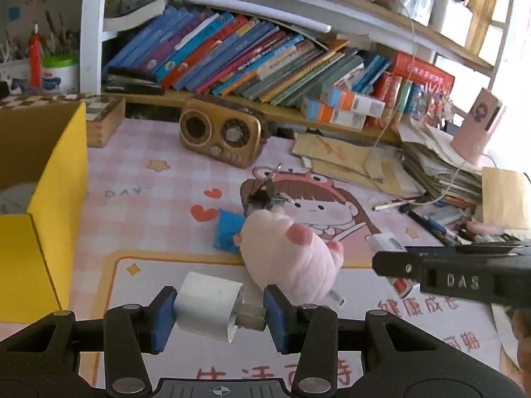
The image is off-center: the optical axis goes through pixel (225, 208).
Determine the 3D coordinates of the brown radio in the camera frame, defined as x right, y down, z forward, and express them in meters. -0.005, -0.119, 0.474
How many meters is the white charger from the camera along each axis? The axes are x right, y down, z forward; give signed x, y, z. -0.006, 0.041, 0.130
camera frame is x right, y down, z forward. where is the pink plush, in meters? 0.050, 0.034, 0.247
